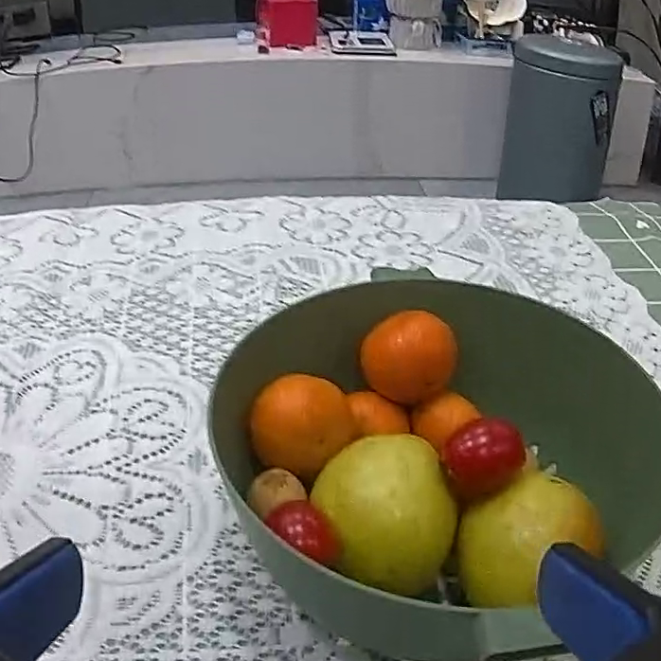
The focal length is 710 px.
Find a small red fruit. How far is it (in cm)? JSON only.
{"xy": [484, 452], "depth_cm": 27.8}
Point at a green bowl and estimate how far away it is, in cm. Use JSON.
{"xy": [537, 366], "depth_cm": 34.9}
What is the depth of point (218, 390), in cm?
28.9
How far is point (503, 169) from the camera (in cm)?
158.4
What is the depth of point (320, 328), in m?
0.345
